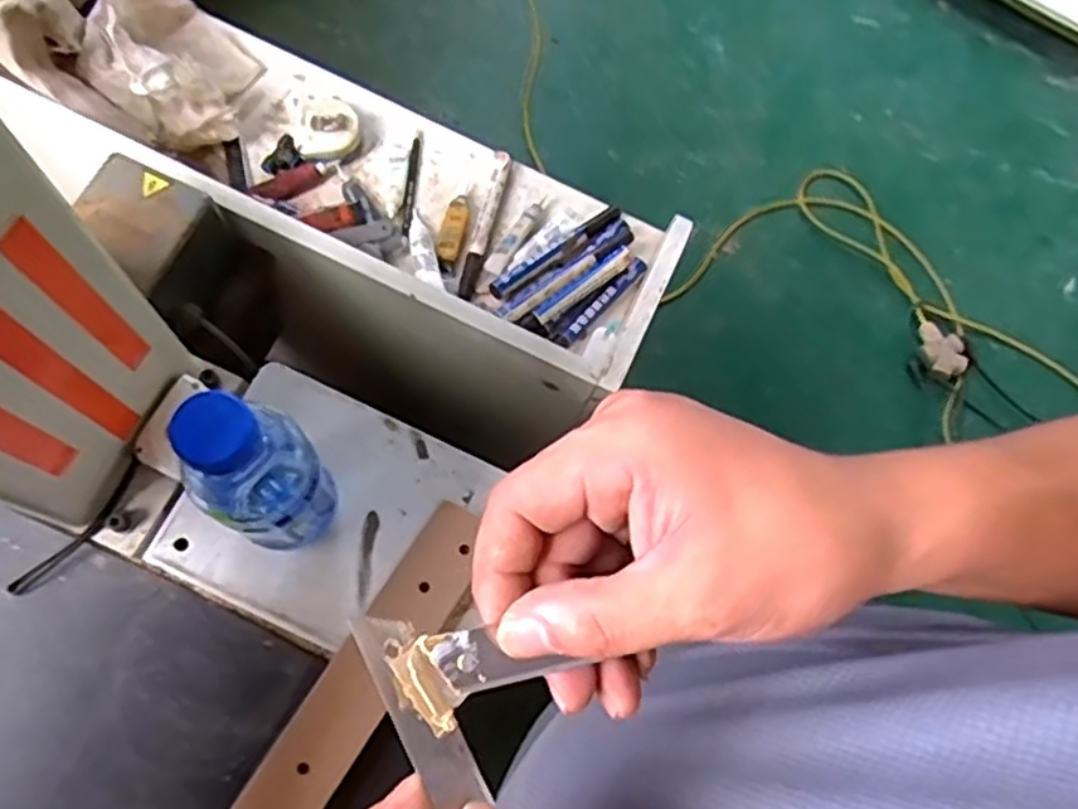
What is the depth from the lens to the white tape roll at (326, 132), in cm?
82.7
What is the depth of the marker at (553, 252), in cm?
81.3
